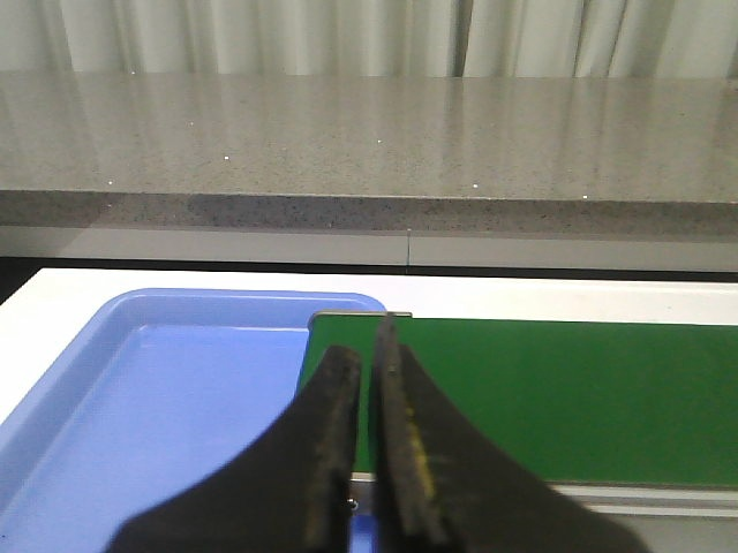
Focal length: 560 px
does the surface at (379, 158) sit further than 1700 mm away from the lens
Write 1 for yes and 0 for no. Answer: 0
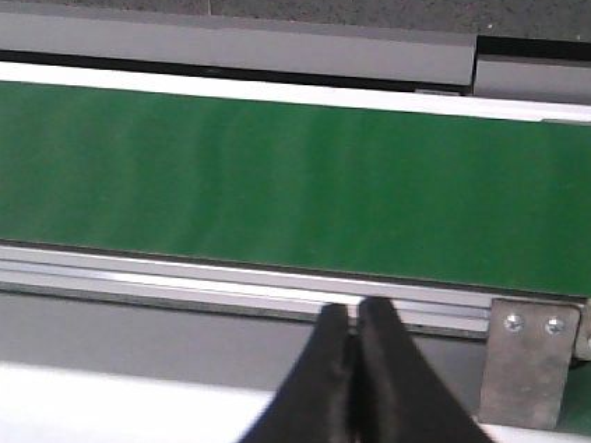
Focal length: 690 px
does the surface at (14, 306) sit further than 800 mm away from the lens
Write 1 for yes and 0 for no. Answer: 0
